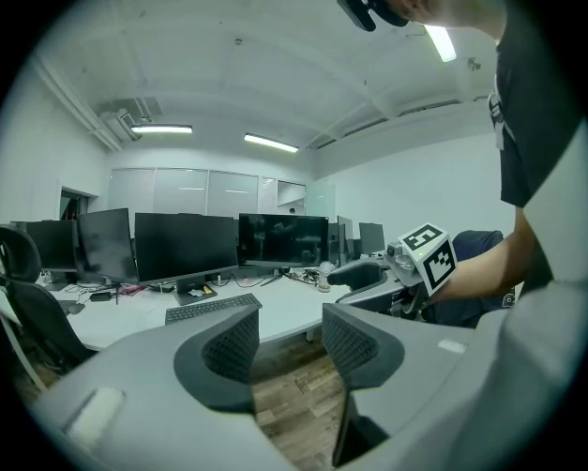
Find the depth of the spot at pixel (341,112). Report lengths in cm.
about 235.0 cm
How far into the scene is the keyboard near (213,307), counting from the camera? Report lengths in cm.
about 54.1 cm
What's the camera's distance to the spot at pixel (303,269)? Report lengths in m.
about 1.193 m
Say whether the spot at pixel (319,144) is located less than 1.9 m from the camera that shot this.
no
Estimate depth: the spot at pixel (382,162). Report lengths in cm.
about 240.3 cm
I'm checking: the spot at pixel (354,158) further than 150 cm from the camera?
yes
